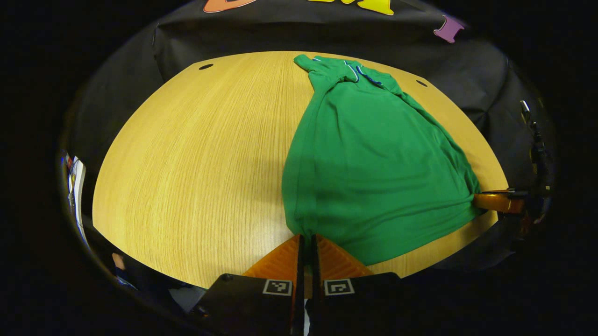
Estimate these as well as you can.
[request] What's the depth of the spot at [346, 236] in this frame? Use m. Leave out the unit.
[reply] 0.13
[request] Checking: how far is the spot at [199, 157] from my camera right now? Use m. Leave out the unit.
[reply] 0.16
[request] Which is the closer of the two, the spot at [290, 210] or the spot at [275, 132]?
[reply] spot at [290, 210]
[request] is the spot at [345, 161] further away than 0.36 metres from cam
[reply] no
